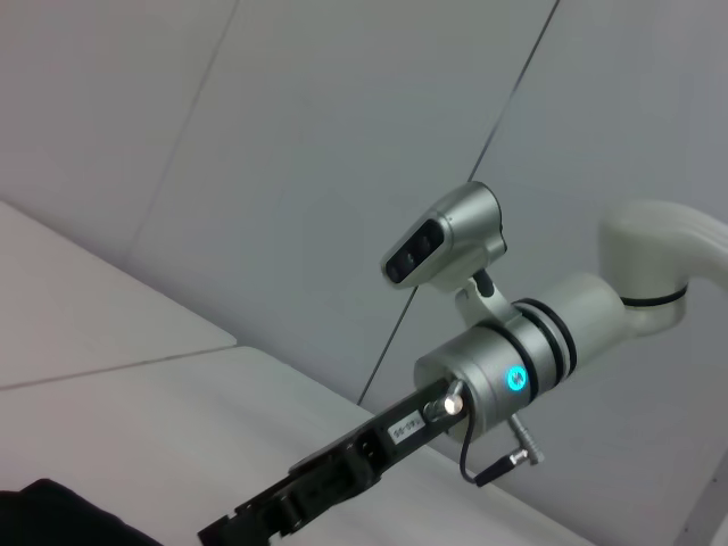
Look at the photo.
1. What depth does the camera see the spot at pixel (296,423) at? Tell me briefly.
70.8 centimeters.
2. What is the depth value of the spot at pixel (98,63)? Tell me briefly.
97.0 centimeters.
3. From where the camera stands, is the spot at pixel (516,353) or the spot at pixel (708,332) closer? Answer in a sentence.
It looks like the spot at pixel (516,353) is nearer.
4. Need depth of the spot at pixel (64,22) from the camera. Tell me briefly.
About 98.0 centimeters from the camera.
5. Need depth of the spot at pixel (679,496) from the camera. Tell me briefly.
77.7 centimeters, roughly.
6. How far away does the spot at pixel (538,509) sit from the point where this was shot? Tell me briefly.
Close to 81.1 centimeters.
